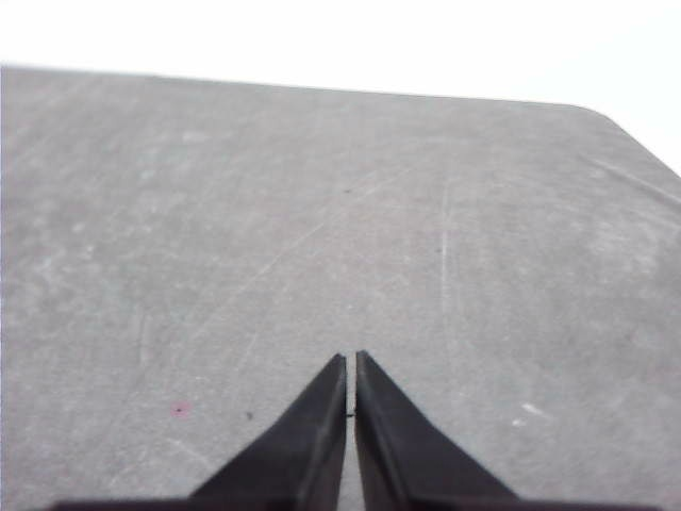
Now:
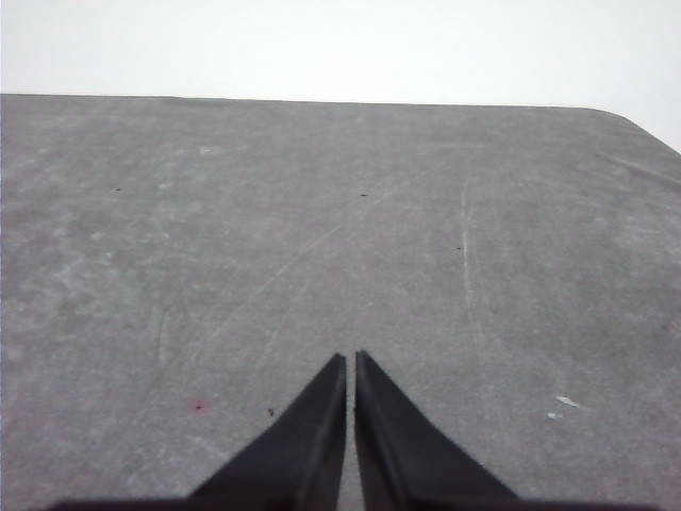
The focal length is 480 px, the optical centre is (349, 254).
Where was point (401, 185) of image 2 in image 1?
[385, 182]
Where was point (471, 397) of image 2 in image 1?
[442, 404]
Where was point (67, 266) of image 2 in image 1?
[48, 260]
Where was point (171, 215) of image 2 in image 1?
[154, 207]
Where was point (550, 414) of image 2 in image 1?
[515, 422]
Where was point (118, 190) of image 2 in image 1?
[99, 177]
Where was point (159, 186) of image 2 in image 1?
[141, 175]
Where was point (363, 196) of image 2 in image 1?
[346, 192]
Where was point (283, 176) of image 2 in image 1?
[267, 168]
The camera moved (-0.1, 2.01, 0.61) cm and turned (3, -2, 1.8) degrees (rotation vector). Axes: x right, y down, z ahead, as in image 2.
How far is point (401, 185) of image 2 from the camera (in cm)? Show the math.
In image 1: (385, 182)
Lens distortion: small
With the camera's turn undone = (385, 182) rotated by (-3, 2, -1.8) degrees = (400, 206)
Parallax in y = 206 − 185 = 21 px
Pixels from centre = 206 − 254 = -48 px
Depth = (focal length × move down − pixels from centre × move ahead) / parallax = (480 × 2.01 − (-48) × 0.61) / 21 = (964.8 − (-29.28)) / 21 = 994.08 / 21 = 47.3 cm
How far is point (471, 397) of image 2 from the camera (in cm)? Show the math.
In image 1: (442, 404)
Lens distortion: small
With the camera's turn undone = (442, 404) rotated by (-3, 2, -1.8) degrees = (467, 430)
Parallax in y = 430 − 397 = 33 px
Pixels from centre = 430 − 254 = 176 px
Depth = (focal length × move down − pixels from centre × move ahead) / parallax = (480 × 2.01 − 176 × 0.61) / 33 = (964.8 − 107.36) / 33 = 857.44 / 33 = 26.0 cm
